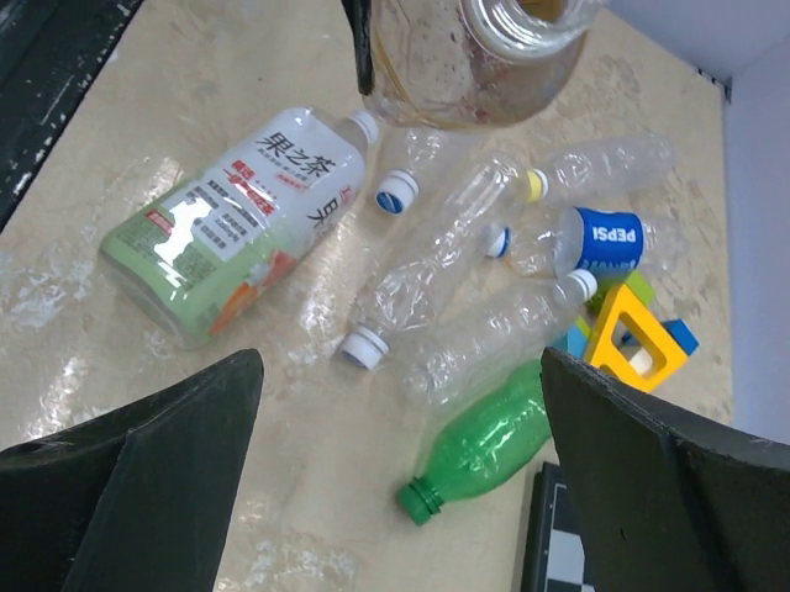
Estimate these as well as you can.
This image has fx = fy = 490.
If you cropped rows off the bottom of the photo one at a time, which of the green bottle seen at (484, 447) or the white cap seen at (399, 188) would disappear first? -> the green bottle
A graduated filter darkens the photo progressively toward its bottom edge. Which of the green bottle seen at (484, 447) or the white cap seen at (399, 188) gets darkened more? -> the green bottle
